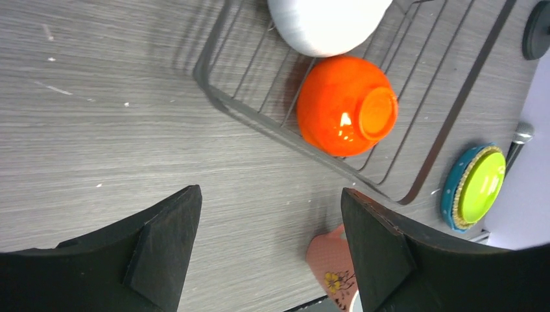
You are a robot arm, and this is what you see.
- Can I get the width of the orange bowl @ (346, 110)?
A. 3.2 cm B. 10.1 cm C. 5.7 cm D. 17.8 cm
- B
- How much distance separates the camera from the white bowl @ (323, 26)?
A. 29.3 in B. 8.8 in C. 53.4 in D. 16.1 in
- B
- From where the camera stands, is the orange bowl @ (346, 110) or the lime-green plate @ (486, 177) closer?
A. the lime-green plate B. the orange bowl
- B
